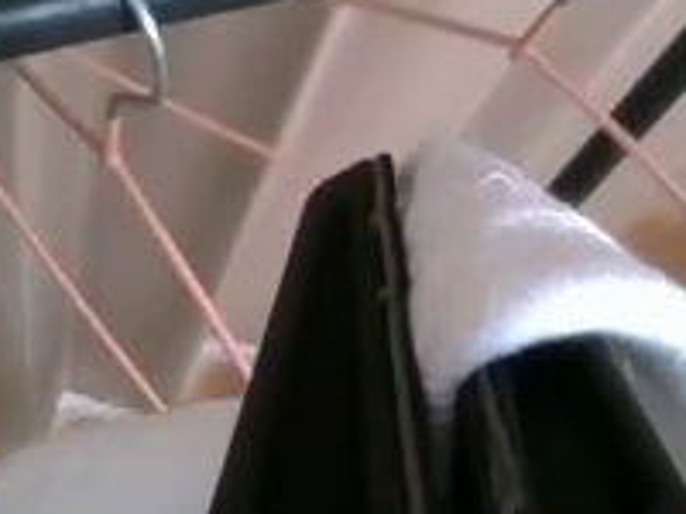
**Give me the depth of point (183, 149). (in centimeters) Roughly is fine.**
About 84 centimeters.

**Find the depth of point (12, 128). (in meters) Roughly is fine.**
About 0.65 meters.

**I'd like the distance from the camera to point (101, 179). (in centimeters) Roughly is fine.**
About 87 centimeters.

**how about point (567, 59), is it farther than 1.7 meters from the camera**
Nope.

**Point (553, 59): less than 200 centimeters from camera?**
Yep.

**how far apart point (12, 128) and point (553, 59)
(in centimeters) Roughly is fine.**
About 55 centimeters.

